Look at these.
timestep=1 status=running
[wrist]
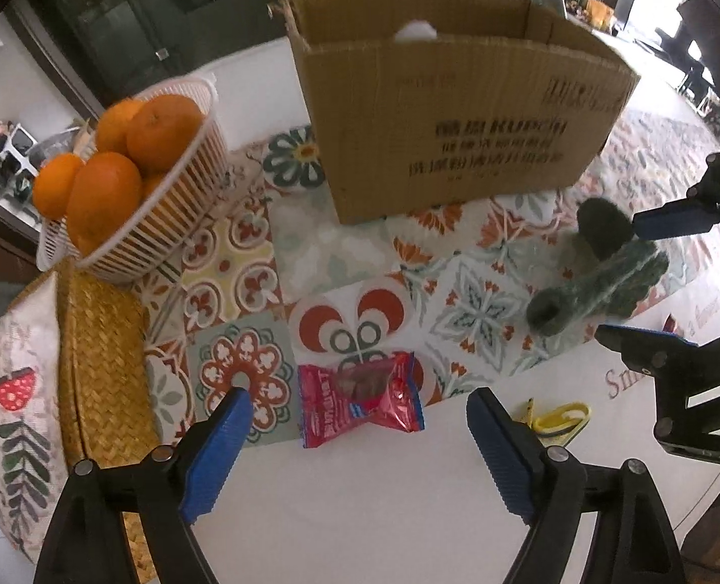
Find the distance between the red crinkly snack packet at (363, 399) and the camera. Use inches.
7.0
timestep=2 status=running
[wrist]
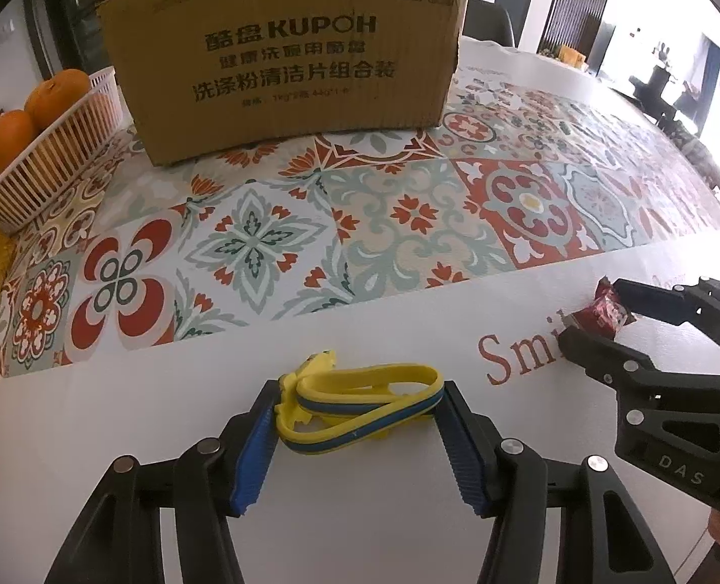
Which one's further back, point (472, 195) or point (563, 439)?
point (472, 195)
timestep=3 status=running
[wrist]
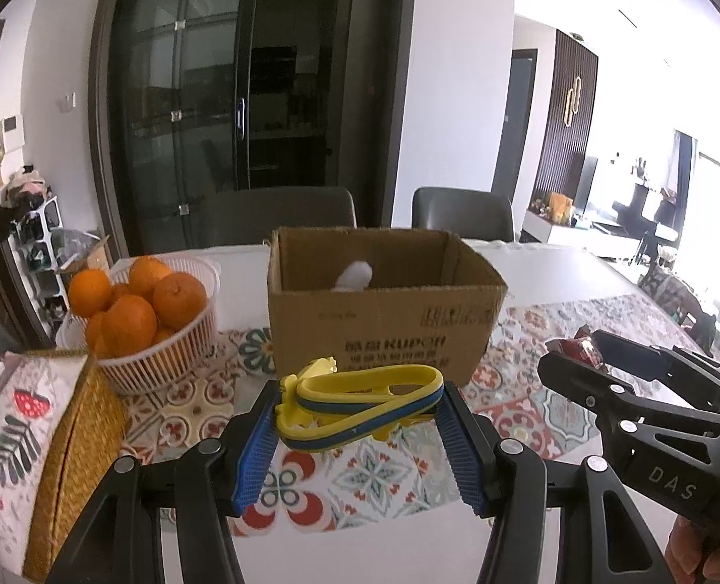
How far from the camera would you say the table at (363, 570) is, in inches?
7.2
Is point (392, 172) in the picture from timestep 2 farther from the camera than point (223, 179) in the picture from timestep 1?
No
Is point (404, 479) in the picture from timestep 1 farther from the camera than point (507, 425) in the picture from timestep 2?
Yes
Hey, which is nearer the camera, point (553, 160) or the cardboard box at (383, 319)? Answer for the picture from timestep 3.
cardboard box at (383, 319)
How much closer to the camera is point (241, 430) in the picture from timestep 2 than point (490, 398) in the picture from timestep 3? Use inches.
10.9
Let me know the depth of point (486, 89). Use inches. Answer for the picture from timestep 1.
5.2
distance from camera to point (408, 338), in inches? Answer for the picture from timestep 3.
11.6
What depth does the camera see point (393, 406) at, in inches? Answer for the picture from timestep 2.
3.7
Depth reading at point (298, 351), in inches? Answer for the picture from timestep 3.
11.1
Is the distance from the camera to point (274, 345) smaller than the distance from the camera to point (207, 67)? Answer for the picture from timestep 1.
Yes
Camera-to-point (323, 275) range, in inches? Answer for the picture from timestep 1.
9.3
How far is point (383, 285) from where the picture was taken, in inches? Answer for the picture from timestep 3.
16.8
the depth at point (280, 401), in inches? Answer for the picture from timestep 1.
8.2
